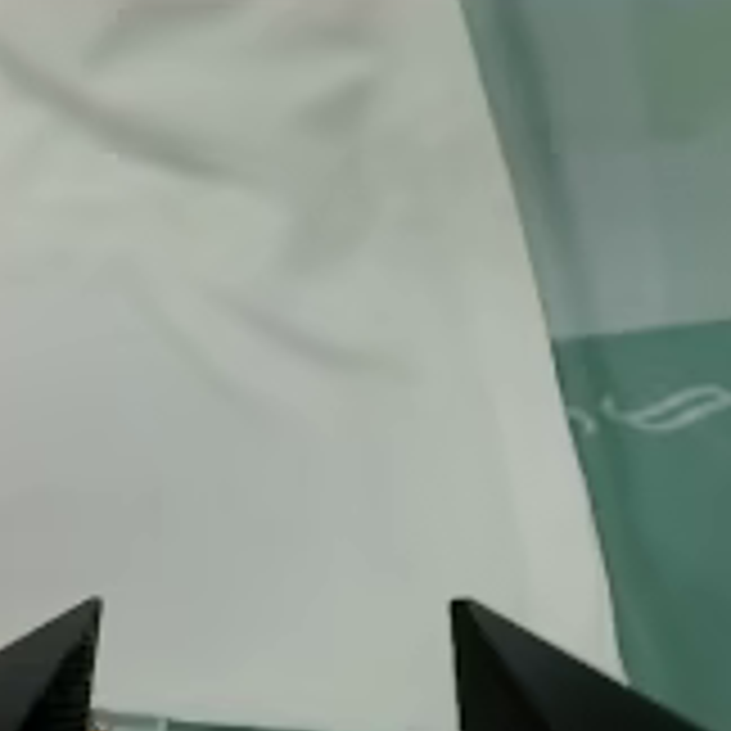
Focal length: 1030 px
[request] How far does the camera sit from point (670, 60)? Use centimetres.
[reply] 22.8 centimetres
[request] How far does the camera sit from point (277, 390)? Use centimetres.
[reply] 29.6 centimetres
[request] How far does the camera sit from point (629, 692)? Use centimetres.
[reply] 15.1 centimetres
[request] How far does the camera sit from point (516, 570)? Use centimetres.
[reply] 26.6 centimetres
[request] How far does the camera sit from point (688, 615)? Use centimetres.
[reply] 24.8 centimetres
